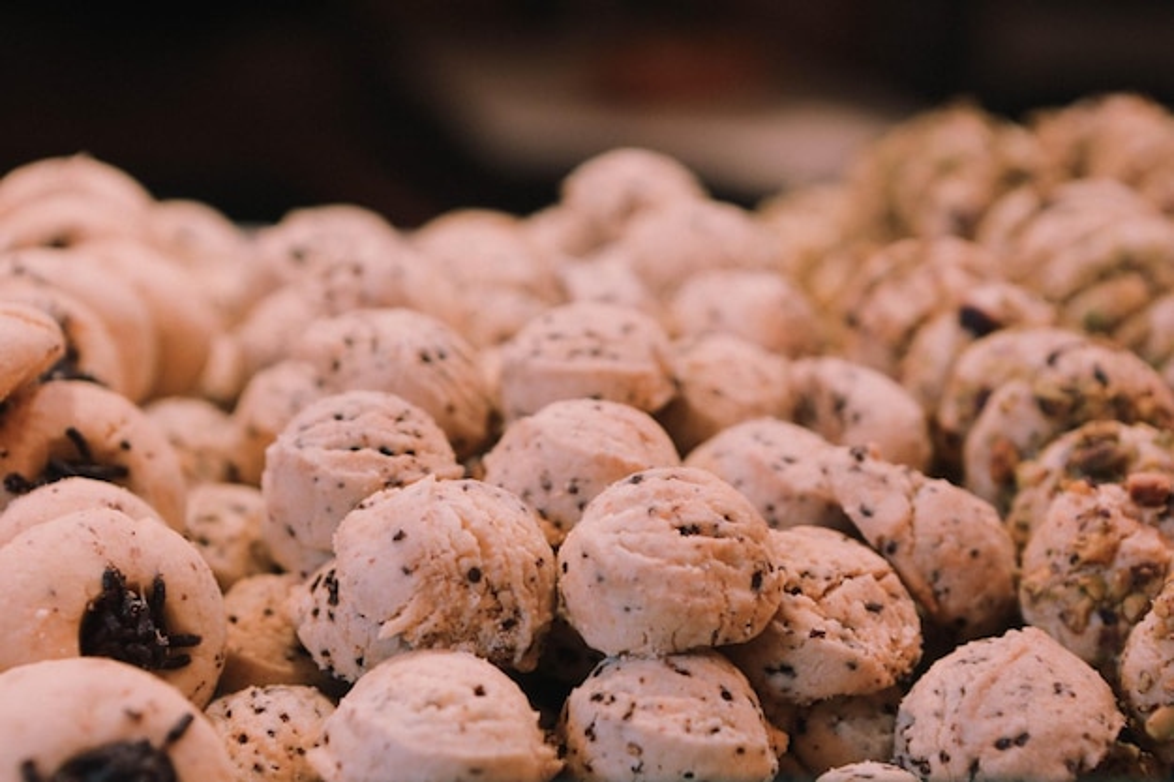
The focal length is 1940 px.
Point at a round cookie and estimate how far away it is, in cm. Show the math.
Position in the image: (449, 569)
Edge pixels: (338, 529), (554, 606)
Apparent size = √((554 − 338)² + (606 − 529)²) = 229 px
Actual size ≈ 3.4 cm
Depth = focal length × actual size / apparent size = 1940 × 3.4 / 229 = 28.8 cm
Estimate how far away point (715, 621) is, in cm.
28.1
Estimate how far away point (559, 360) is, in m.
0.343
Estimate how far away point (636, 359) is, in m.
0.345
